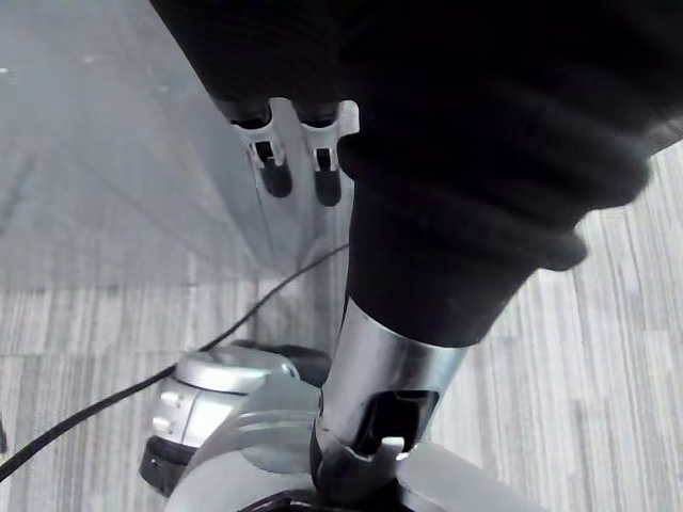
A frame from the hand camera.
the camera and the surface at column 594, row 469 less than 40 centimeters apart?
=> No
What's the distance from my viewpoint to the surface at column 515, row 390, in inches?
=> 29.5 inches
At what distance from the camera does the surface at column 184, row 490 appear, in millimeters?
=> 172 millimeters
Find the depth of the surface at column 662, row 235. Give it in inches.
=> 33.3 inches
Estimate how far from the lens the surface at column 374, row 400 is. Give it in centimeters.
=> 10.9 centimeters
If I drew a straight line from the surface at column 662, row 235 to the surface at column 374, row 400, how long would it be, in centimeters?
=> 109.8 centimeters
